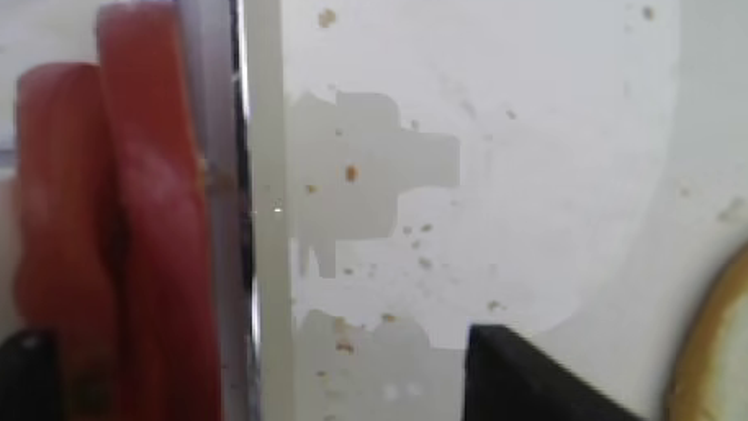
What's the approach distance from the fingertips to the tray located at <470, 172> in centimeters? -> Around 6.0 centimeters forward.
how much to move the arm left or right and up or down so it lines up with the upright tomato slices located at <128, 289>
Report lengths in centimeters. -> Translate 2.0 centimeters left and 1.5 centimeters up.
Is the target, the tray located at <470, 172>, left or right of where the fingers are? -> My answer: right.
